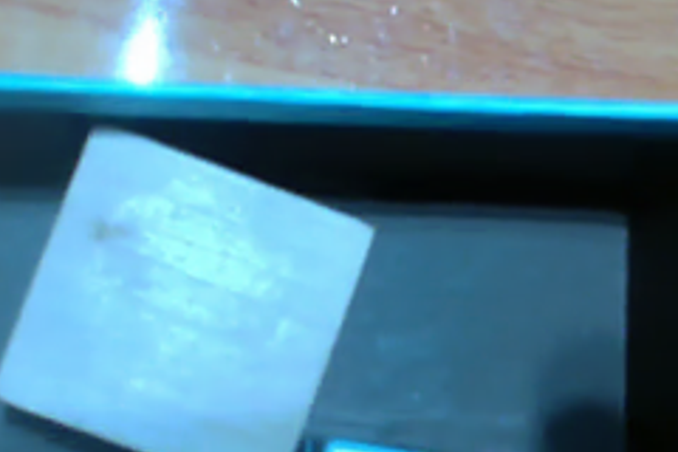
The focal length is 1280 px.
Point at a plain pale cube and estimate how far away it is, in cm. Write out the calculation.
Position in the image: (199, 269)
Opposite edges: (43, 259), (326, 363)
Span in the image = sqrt((326 - 43)**2 + (363 - 259)**2) = 302 px
Real span ~ 4.8 cm
Depth = focal length * real span / span in the image = 1280 * 4.8 / 302 = 20.3 cm
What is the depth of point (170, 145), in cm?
22.0
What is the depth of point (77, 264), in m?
0.201
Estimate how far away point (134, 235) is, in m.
0.202
